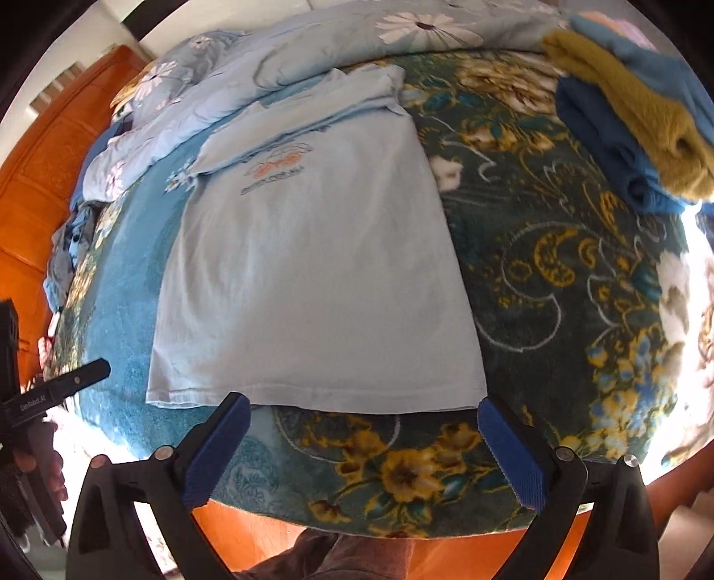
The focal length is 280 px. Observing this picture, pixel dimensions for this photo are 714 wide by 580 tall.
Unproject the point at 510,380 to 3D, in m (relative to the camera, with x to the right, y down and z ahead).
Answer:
(0.098, 0.046, 0.155)

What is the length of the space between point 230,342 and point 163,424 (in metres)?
0.148

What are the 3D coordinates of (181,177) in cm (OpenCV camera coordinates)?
(-34.4, -25.3, 40.2)

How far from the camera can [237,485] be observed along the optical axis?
0.186 meters

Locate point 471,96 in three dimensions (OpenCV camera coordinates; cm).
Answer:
(14.3, -27.4, 25.2)

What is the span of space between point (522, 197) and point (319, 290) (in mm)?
191

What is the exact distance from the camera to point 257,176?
298 mm

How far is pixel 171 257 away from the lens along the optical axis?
12.03 inches

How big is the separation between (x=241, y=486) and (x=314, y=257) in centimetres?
21.2

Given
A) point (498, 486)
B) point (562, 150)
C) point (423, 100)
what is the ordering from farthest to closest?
point (423, 100)
point (562, 150)
point (498, 486)

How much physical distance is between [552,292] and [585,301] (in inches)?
1.17

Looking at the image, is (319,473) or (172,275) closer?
(319,473)

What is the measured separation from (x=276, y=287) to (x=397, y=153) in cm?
17.6

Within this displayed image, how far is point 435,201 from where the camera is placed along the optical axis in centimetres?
21.1

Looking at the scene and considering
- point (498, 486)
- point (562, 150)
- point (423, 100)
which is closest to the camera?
point (498, 486)

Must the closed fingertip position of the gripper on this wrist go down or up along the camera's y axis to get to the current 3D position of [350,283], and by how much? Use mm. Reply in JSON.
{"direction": "up", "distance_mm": 57}

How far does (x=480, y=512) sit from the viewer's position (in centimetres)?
13.1

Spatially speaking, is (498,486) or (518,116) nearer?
(498,486)

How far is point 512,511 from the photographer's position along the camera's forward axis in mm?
123

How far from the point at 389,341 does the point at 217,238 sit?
23.3 centimetres

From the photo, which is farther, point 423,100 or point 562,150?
point 423,100

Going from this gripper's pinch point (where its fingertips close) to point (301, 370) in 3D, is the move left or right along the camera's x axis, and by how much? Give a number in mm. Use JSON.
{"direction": "left", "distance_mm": 45}

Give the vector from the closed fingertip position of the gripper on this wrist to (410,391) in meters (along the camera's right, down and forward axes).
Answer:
(0.032, 0.017, 0.044)

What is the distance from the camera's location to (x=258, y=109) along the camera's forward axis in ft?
1.223

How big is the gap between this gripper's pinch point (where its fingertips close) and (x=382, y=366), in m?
0.058

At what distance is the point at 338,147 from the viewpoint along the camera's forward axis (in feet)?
0.887

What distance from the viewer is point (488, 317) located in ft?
0.567
